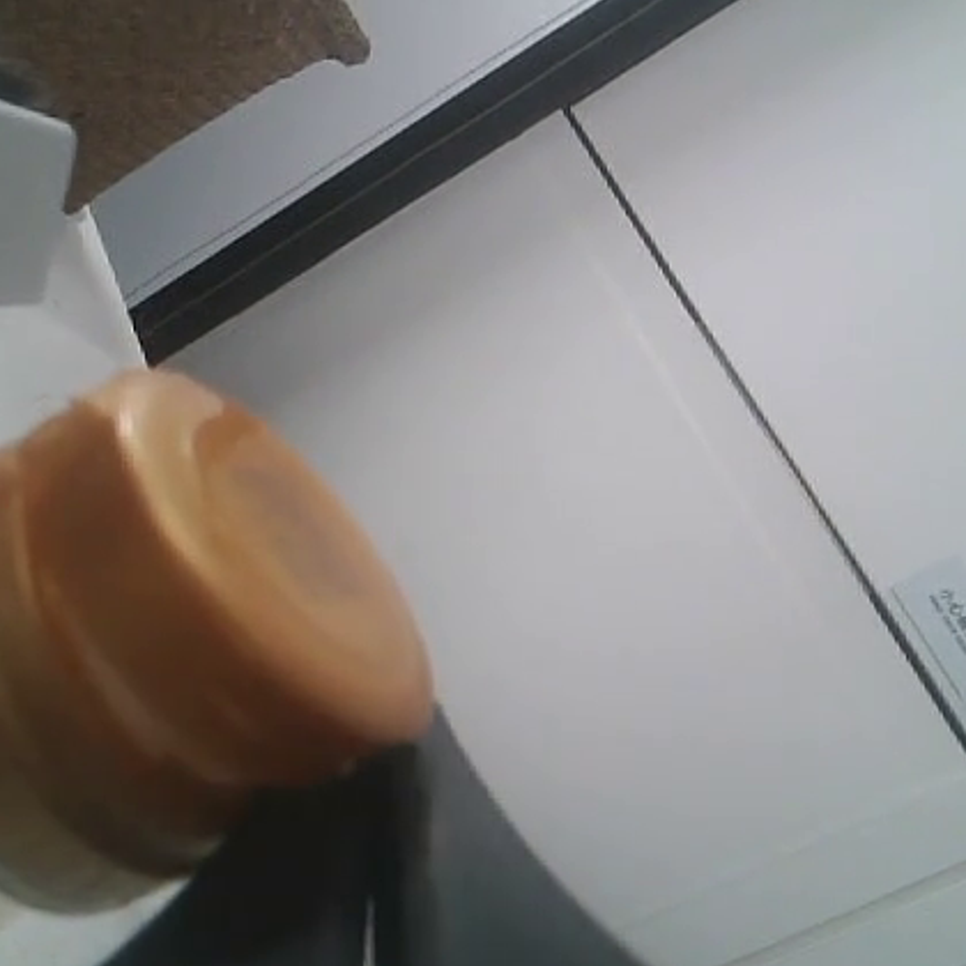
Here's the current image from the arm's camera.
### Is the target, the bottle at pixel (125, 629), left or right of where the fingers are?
left

